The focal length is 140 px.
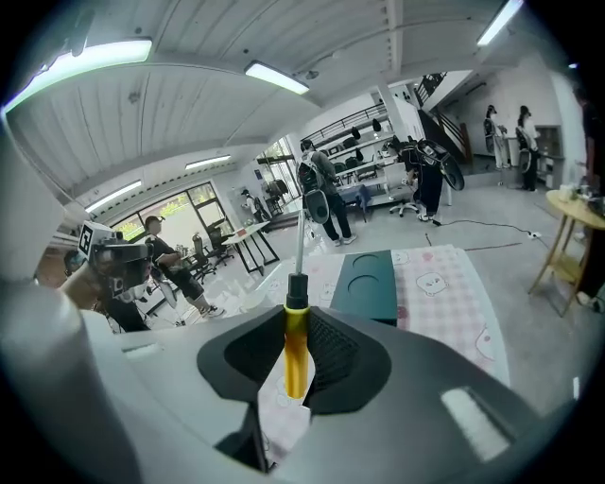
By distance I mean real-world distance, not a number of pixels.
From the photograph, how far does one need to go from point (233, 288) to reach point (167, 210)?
12.446ft

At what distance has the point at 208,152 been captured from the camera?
3093mm

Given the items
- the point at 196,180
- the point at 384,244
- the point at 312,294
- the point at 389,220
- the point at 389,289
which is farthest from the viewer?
the point at 196,180

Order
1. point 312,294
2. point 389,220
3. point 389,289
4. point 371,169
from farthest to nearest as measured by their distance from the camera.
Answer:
point 371,169 → point 389,220 → point 312,294 → point 389,289

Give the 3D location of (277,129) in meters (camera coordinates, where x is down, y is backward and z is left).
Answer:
(-3.157, -3.518, 0.610)

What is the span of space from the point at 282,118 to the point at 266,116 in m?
0.56

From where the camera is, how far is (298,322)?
9.7 centimetres

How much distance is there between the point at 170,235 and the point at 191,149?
3040 millimetres

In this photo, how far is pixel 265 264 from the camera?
2.75 m

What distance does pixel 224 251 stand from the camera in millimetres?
4204

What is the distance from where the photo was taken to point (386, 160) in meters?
2.32

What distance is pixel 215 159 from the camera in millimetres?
2968

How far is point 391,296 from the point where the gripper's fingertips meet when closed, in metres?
0.27

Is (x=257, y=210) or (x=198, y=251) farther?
(x=257, y=210)

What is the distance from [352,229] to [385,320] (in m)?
2.52

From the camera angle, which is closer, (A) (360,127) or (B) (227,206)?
(A) (360,127)

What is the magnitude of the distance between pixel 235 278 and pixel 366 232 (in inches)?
107.60

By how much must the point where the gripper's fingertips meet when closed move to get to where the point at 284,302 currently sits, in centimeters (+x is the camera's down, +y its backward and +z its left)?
(17.3, -37.7, 4.5)

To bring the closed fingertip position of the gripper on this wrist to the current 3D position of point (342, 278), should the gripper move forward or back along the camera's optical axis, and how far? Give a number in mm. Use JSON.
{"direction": "forward", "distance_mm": 277}

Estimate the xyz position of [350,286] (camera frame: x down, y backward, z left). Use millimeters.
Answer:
(122, -347, -133)

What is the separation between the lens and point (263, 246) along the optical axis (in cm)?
364.8

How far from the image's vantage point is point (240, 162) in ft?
15.37

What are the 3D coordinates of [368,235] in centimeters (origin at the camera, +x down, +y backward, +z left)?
(-5.9, -215.6, -111.0)

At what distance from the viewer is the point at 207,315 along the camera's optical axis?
6.691 ft

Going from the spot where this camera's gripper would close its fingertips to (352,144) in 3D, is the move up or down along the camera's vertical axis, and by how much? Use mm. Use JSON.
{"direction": "up", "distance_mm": 2013}

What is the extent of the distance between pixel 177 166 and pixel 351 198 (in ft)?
14.48

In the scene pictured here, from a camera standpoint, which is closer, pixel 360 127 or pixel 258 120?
pixel 360 127
